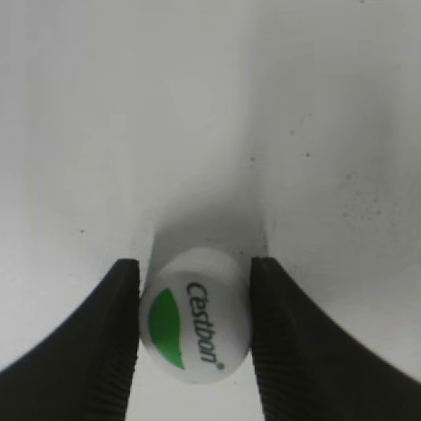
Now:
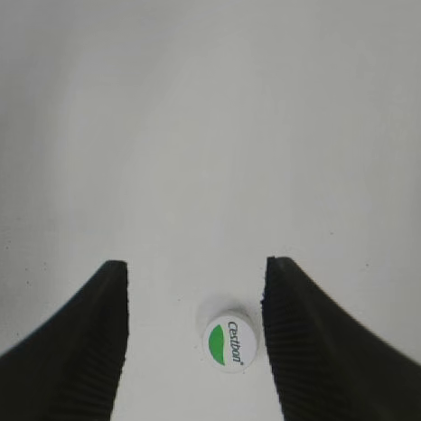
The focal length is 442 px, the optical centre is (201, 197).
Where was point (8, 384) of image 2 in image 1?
on the gripper
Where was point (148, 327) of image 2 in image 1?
[33, 284]
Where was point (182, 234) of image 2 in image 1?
[75, 87]
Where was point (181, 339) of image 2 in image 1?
hidden
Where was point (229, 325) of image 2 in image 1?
[190, 290]
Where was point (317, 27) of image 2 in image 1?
out of view
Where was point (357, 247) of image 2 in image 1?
out of view
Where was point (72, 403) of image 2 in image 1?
on the gripper
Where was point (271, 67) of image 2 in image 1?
out of view
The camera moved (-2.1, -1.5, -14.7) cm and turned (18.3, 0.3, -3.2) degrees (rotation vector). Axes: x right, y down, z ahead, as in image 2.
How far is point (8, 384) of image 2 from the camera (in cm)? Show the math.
Same point in image 1: it moves with the camera, so can't triangulate
Estimated depth ≈ 6.6 cm
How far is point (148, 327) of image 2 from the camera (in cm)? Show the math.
Same point in image 1: (33, 284)
Lens distortion: small
With the camera's turn undone = (33, 284) rotated by (-18.3, -0.3, 3.2) degrees = (0, 435)
Parallax in x = 0 - 148 = -148 px
Pixels from centre = 0 - 201 = -201 px
Depth = (focal length × move right - pixels from centre × move ahead) / parallax = (442 × (-2.1) - (-201) × (-14.7)) / (-148) = (-928.2 - 2954.7) / (-148) = -3882.9 / (-148) = 26.2 cm
